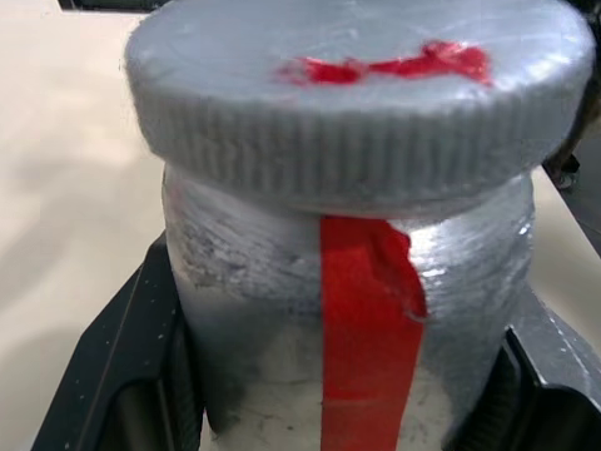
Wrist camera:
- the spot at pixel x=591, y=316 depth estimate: 27.7 centimeters
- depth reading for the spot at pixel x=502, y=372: 6.5 centimeters
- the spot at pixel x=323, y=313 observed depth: 5.4 centimeters
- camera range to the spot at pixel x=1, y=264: 25.8 centimeters
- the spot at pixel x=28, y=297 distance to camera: 24.4 centimeters
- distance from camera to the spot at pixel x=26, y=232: 27.8 centimeters
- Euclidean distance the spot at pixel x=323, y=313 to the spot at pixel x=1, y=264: 26.1 centimeters
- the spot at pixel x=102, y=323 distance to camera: 6.5 centimeters
